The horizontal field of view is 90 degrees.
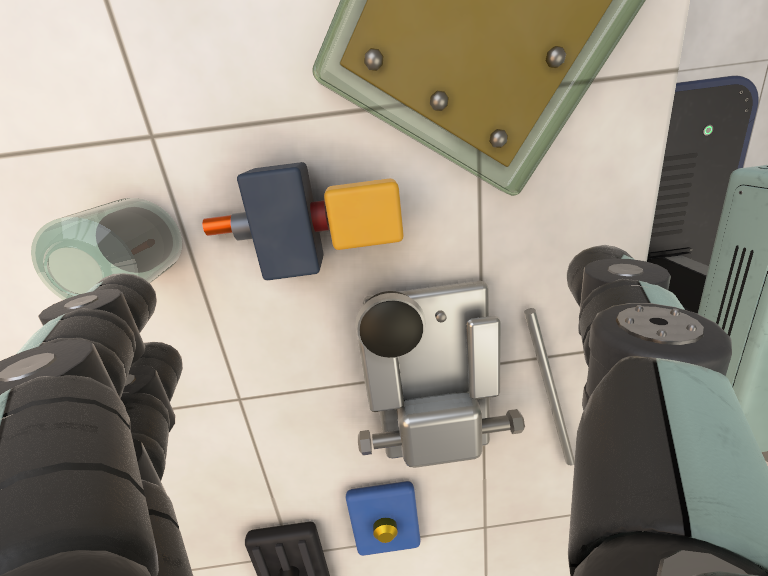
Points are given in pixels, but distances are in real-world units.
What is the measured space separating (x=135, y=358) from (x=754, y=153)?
159.9 centimetres

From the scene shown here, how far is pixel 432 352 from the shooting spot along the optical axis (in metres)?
0.41

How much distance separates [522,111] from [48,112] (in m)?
0.39

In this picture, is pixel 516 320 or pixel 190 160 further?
pixel 516 320

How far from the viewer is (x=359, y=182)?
1.047 ft

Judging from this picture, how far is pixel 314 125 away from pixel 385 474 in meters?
0.42

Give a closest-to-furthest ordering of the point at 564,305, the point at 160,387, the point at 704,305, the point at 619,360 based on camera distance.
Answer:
the point at 619,360 → the point at 160,387 → the point at 564,305 → the point at 704,305

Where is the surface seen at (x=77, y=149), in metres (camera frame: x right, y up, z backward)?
(-0.260, 0.117, -0.323)

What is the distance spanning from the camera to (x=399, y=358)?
0.41 metres

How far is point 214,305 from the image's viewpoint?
38.7cm

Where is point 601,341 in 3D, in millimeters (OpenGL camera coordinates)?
(51, -13, -90)

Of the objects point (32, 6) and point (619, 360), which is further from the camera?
point (32, 6)

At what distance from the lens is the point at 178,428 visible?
0.44 m

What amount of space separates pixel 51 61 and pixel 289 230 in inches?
8.84

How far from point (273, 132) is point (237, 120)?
0.03m

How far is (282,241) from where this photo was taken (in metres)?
0.32

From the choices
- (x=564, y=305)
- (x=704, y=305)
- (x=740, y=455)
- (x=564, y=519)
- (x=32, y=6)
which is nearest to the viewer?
(x=740, y=455)

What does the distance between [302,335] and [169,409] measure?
272 millimetres

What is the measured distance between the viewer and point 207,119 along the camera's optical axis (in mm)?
321

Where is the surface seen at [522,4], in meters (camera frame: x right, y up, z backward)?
(0.108, 0.222, -0.299)

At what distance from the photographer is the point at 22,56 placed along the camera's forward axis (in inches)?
11.64

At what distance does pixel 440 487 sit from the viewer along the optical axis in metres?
0.51

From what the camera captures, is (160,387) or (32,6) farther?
(32,6)
